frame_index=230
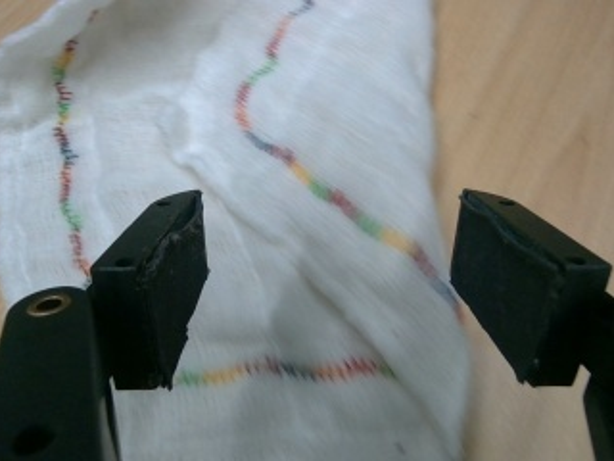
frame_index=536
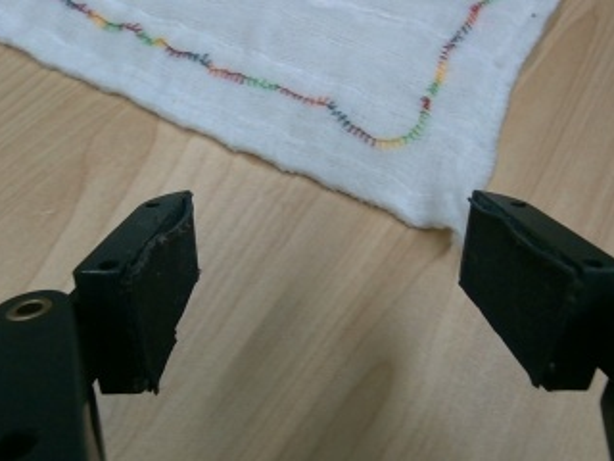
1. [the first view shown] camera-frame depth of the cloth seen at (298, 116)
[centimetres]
about 16.3 cm
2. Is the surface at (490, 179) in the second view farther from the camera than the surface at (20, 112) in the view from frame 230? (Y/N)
N
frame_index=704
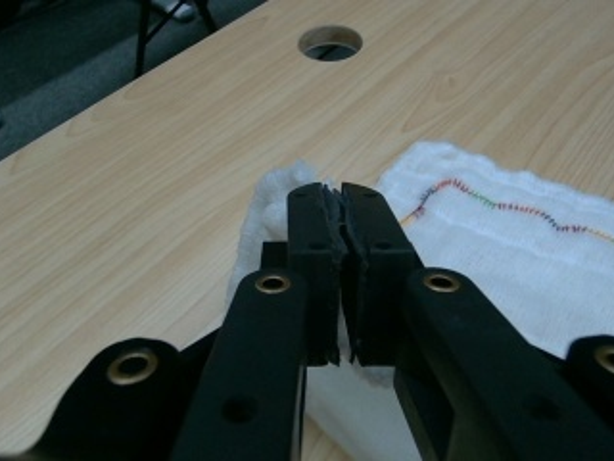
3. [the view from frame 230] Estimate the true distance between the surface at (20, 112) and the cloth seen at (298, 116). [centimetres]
about 12.7 cm
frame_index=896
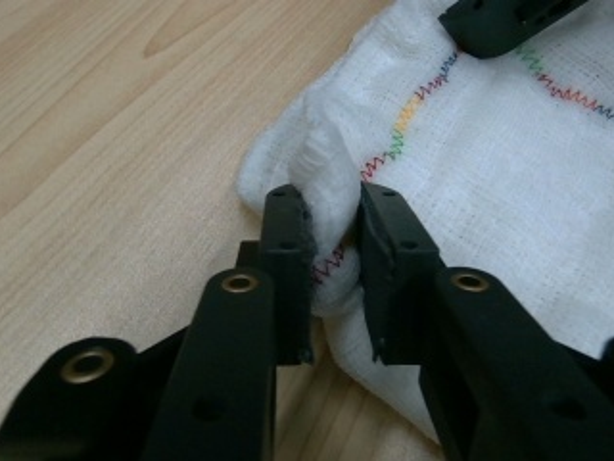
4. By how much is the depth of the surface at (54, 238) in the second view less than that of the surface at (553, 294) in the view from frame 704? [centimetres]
5.7 cm
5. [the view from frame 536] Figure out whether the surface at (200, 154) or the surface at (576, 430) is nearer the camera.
the surface at (576, 430)
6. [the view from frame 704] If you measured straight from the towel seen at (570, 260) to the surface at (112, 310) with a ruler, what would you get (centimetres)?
about 22.8 cm
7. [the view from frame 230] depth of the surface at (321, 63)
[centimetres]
about 17.3 cm
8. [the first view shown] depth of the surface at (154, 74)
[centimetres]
about 18.7 cm
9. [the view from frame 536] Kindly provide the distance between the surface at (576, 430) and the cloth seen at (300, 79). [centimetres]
about 15.3 cm
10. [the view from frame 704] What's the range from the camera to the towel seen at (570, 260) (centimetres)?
about 20.6 cm
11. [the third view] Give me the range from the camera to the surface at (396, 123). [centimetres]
about 26.8 cm
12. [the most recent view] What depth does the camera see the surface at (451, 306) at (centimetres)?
about 6.5 cm
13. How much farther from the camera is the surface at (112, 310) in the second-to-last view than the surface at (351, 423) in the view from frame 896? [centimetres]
10.5 cm
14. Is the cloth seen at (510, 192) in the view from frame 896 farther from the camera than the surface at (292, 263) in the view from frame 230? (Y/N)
N
